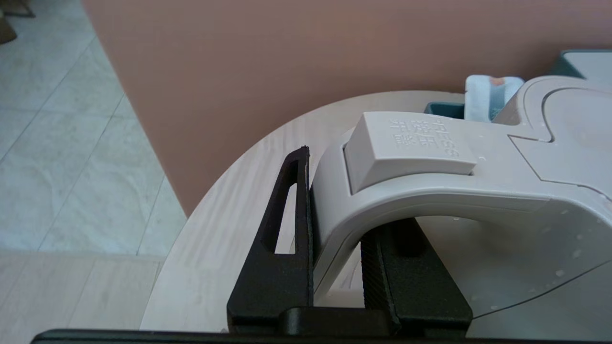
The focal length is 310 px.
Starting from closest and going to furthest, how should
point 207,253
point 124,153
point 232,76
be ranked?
point 207,253 < point 232,76 < point 124,153

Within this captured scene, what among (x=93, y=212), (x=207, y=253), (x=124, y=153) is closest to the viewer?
(x=207, y=253)

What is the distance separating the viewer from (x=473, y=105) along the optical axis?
1.138ft

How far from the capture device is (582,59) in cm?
32.9

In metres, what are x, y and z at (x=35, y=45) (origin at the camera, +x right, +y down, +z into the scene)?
(-1.333, -0.635, 1.526)

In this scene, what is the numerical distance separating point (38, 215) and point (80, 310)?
387mm

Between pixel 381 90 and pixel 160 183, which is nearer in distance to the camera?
pixel 381 90

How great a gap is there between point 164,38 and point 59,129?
119.0cm

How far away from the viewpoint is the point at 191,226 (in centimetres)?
27.4

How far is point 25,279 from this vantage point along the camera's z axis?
3.054 feet

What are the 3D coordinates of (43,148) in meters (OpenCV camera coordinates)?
(-1.016, -0.099, 1.193)

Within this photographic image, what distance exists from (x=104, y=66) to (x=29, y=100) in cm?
34.1

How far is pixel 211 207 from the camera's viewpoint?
28.6 cm

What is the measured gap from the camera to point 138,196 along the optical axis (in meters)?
1.11

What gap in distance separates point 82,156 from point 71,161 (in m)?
0.04

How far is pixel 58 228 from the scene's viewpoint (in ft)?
3.35

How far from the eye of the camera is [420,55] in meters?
0.40

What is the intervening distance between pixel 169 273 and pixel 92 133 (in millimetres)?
1281

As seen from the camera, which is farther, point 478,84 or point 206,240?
point 478,84

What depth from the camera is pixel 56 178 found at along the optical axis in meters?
1.12

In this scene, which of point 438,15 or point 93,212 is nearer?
point 438,15

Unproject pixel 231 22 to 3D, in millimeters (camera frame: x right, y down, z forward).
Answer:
(-90, -180, 368)

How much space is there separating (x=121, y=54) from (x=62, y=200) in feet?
3.08
